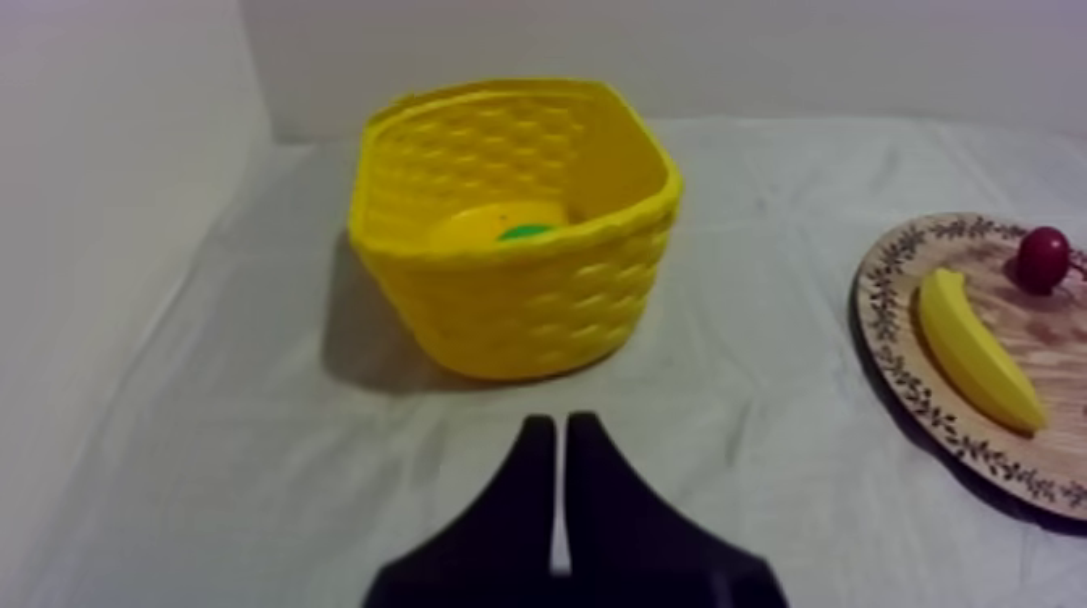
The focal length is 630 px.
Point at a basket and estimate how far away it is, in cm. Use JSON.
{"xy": [518, 267], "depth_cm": 31.2}
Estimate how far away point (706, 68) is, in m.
0.640
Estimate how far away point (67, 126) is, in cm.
34.4
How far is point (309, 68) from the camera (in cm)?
63.6
